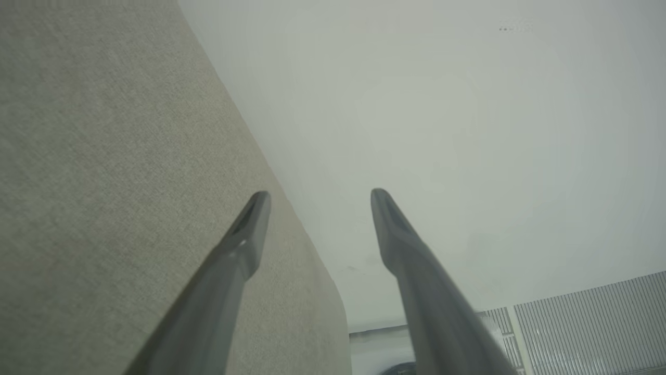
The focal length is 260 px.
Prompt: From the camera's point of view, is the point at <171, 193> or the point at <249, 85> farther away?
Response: point at <249, 85>

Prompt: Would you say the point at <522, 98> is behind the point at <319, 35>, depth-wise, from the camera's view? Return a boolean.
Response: true

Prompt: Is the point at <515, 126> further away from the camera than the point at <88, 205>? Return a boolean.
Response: true

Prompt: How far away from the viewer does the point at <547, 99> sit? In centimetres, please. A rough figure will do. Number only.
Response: 61

